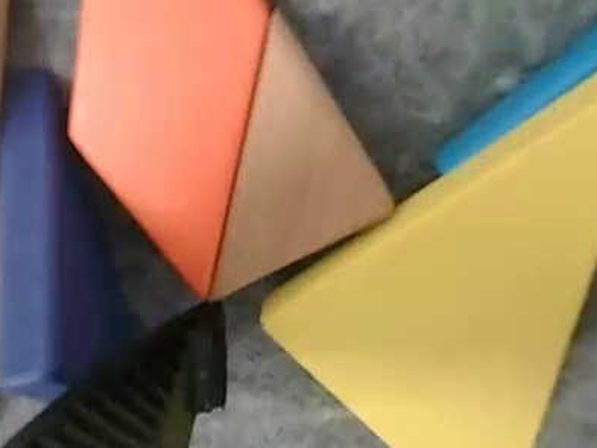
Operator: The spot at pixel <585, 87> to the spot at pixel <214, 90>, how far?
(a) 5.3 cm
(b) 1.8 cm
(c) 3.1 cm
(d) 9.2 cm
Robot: (a)
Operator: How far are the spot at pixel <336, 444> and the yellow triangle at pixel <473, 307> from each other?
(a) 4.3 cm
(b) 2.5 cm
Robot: (a)
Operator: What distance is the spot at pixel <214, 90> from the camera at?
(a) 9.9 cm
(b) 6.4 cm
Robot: (a)
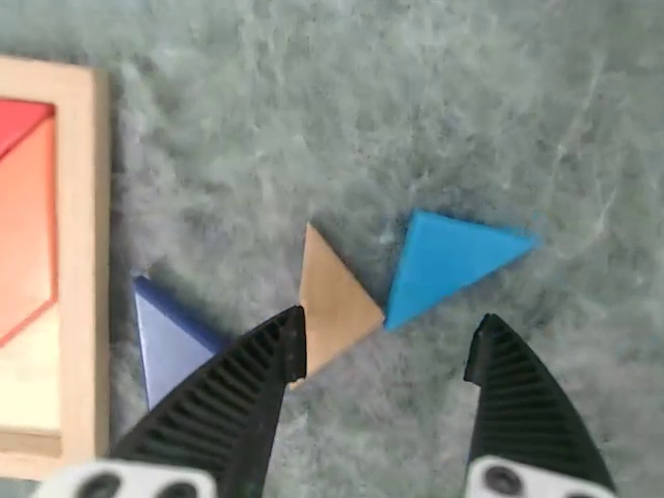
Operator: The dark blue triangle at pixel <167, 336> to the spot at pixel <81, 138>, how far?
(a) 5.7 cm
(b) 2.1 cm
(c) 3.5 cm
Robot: (a)
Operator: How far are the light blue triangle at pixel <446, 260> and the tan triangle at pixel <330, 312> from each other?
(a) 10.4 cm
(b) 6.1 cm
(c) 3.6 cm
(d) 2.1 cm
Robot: (c)
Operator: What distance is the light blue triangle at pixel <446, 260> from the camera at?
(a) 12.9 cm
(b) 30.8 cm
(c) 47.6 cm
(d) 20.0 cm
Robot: (a)
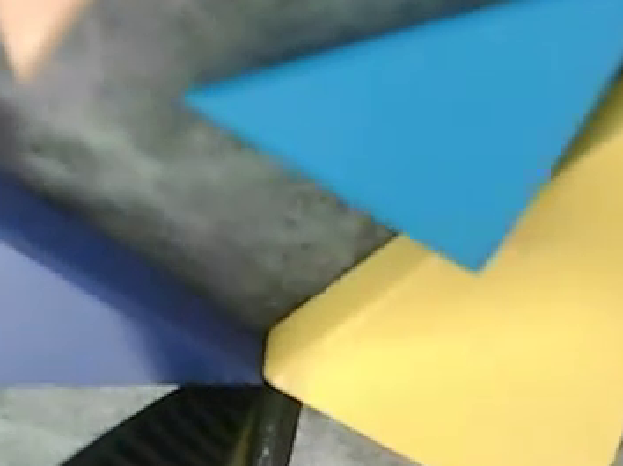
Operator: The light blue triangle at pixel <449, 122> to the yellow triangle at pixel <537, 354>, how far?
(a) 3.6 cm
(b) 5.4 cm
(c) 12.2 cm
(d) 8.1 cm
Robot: (a)
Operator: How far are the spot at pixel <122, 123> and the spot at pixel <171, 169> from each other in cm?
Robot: 0.8 cm
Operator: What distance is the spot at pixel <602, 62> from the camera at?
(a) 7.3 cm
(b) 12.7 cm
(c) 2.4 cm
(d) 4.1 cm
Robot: (a)
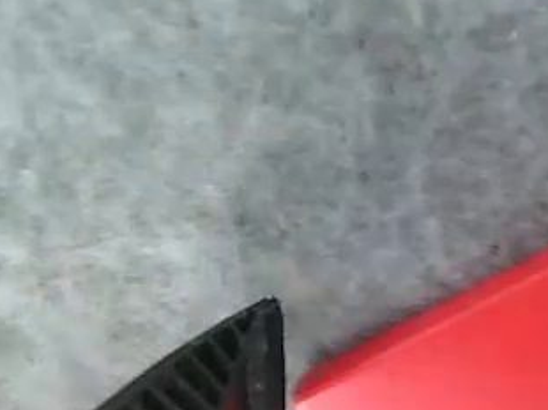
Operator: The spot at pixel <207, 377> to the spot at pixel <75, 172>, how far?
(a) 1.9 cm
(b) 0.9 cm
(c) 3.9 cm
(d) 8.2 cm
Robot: (c)
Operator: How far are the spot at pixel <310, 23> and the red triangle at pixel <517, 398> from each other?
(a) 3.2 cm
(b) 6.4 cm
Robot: (b)
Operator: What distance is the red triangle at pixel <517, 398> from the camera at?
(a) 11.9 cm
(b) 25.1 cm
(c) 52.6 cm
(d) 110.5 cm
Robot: (a)
